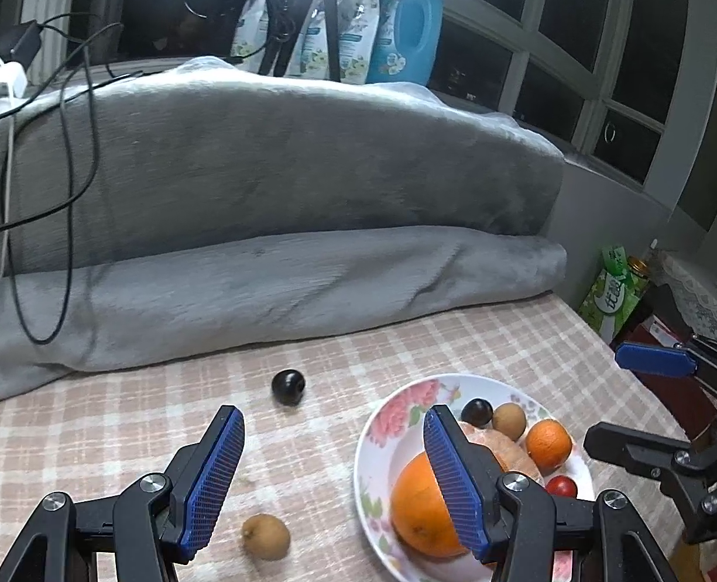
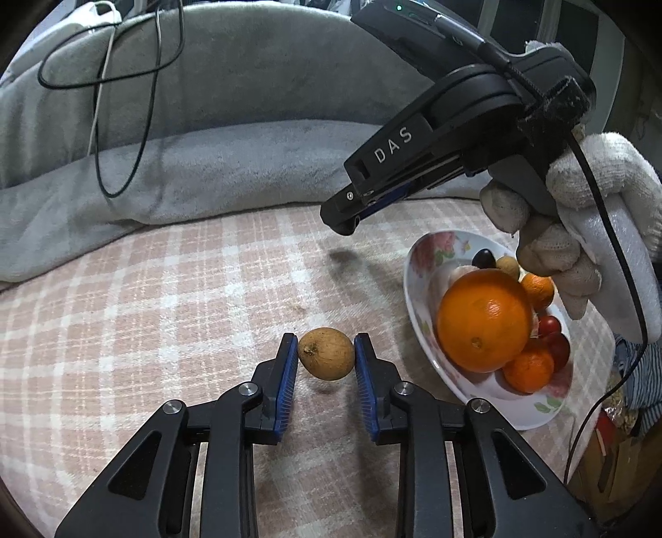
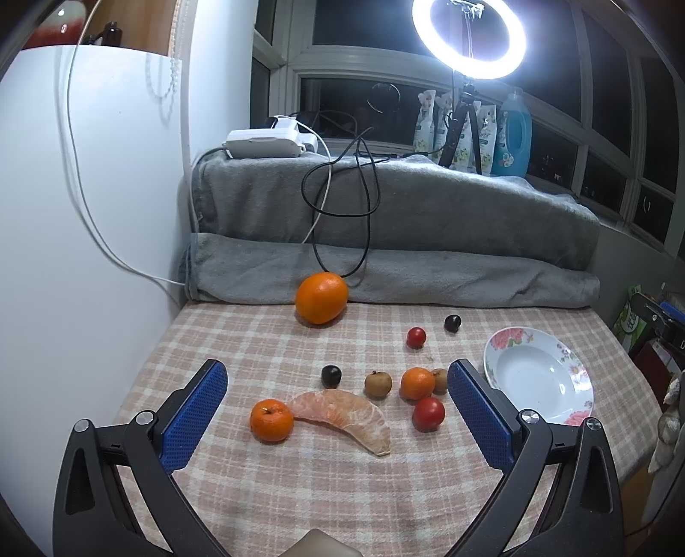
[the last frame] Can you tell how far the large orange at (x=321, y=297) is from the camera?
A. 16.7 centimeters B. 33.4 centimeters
B

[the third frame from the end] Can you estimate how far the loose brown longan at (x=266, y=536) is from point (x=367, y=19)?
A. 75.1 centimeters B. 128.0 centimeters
A

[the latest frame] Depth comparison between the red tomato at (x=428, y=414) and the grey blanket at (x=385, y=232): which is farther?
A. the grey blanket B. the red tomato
A

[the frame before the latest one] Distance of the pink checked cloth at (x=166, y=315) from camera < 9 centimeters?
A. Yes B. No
B

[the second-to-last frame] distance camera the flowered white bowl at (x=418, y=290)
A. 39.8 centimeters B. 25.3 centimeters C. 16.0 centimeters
C

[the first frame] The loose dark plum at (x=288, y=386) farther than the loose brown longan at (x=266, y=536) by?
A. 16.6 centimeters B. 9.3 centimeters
B

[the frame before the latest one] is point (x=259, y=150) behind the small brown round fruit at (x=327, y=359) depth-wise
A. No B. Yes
B

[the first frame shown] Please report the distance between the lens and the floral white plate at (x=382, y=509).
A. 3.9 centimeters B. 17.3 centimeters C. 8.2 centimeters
B

